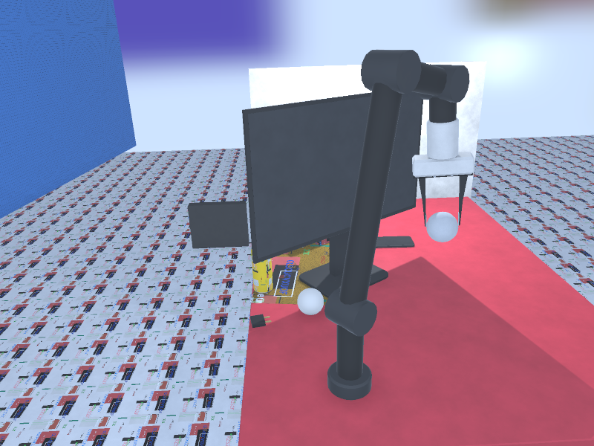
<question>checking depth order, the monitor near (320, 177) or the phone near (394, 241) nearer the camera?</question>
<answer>the monitor</answer>
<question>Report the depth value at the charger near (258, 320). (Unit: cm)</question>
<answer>approximately 113.8 cm</answer>
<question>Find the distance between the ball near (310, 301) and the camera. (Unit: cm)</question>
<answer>approximately 114.3 cm</answer>
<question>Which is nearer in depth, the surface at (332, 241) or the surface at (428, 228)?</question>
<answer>the surface at (428, 228)</answer>
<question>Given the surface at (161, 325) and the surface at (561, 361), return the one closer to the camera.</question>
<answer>the surface at (561, 361)</answer>
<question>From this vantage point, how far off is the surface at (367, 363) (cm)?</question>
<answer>approximately 100.3 cm</answer>
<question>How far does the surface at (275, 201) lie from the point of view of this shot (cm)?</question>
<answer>approximately 111.5 cm</answer>
